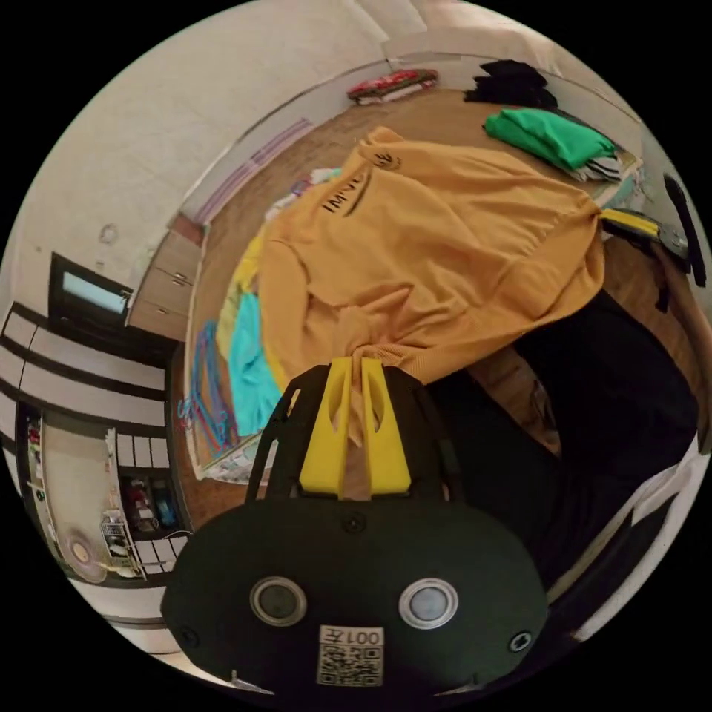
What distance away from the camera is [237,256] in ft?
2.40

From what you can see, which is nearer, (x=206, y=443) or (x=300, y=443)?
(x=300, y=443)

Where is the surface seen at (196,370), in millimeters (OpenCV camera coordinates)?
(-604, 31, 634)

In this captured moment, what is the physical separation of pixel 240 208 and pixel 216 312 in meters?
0.88

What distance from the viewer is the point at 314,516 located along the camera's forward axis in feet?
0.15

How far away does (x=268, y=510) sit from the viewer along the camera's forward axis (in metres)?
0.05

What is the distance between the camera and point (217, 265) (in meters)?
0.84

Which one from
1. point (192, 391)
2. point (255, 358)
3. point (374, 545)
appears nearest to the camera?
point (374, 545)

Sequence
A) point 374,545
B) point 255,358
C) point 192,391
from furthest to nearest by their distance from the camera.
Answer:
1. point 192,391
2. point 255,358
3. point 374,545

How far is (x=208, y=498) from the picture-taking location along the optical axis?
1446mm

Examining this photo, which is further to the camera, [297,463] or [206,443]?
[206,443]

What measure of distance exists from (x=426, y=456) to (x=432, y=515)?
25 mm

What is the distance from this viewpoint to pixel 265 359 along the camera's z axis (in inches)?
14.99

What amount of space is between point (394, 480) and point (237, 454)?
1.722 ft

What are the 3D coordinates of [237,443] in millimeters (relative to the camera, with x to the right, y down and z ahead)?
(-301, 201, 439)

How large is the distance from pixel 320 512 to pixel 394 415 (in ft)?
0.16

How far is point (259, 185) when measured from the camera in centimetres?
98.7

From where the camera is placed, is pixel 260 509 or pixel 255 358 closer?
pixel 260 509

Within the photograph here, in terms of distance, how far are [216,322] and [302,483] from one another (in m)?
0.79

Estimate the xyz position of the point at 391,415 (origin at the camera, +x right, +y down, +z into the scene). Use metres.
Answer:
(0.013, 0.022, 0.085)

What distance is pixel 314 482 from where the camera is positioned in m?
0.06

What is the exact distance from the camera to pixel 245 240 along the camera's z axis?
75.0cm

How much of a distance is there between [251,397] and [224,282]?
2.034ft
